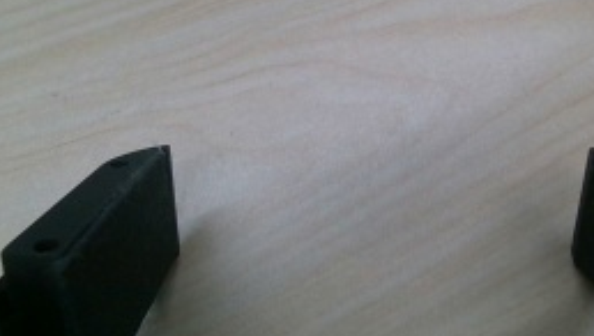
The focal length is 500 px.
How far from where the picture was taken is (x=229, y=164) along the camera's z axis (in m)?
0.12

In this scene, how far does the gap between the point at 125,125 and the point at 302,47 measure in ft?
0.16

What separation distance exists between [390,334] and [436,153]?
0.135ft

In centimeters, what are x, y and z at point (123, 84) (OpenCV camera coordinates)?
(-4.3, -2.1, 12.7)

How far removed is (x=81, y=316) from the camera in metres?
0.07

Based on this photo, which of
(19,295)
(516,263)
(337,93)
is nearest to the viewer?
(19,295)

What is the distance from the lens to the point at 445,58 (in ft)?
0.40

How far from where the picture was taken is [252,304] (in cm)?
10.1

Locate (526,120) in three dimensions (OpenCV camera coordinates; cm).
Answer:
(5.4, -1.1, 11.3)

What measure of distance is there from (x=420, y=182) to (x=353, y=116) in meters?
0.02

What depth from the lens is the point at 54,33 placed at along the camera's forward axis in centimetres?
13.6

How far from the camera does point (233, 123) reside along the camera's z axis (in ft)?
0.39

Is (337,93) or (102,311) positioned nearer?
(102,311)

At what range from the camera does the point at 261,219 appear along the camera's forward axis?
109mm

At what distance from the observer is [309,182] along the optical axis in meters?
0.11

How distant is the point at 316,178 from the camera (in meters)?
0.11

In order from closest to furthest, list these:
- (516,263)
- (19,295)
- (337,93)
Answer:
(19,295) < (516,263) < (337,93)

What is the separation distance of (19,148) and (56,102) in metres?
0.01

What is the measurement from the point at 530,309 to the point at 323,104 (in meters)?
0.06

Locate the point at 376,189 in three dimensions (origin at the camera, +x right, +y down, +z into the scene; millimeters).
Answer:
(18, 5, 109)

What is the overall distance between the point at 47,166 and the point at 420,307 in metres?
0.09

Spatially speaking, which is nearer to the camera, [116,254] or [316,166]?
[116,254]

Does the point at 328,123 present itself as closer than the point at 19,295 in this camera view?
No
